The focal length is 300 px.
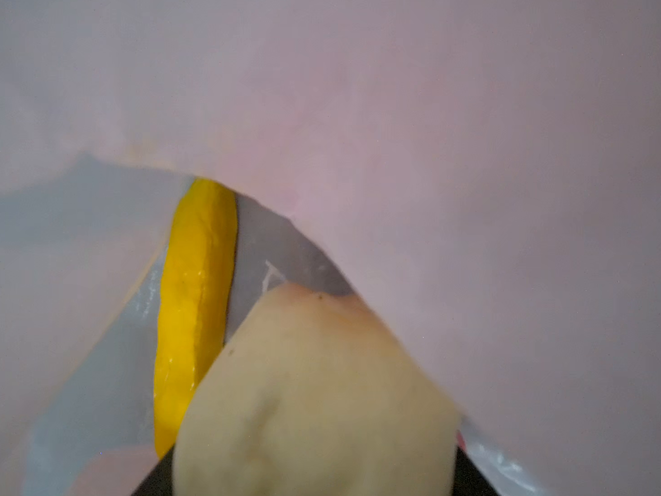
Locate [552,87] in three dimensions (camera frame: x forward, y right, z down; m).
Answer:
(0.103, 0.073, -0.049)

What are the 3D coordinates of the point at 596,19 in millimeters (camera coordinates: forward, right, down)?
(99, 83, -66)

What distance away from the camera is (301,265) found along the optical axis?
0.140 meters

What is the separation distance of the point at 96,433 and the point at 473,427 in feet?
0.746

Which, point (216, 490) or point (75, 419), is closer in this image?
point (216, 490)

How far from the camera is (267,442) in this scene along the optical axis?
0.197 ft

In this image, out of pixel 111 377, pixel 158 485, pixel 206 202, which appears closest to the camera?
pixel 158 485

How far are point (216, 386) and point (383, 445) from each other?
0.037m

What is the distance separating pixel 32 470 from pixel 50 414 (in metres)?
0.056

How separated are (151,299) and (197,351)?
6.1cm

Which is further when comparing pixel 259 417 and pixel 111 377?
pixel 111 377

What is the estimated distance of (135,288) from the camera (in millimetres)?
175

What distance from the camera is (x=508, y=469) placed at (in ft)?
0.365

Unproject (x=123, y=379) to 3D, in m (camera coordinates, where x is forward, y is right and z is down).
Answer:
(0.182, -0.128, 0.076)

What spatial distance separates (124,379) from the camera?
0.595 ft

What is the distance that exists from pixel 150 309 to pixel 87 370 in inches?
2.91

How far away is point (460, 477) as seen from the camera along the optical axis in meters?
0.063

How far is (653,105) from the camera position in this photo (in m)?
0.095

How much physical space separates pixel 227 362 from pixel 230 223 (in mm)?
87

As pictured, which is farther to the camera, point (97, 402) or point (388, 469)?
point (97, 402)

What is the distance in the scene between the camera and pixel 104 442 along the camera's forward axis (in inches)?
7.50

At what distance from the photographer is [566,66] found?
10.2 centimetres

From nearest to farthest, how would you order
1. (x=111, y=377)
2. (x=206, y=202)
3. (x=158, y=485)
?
(x=158, y=485), (x=206, y=202), (x=111, y=377)
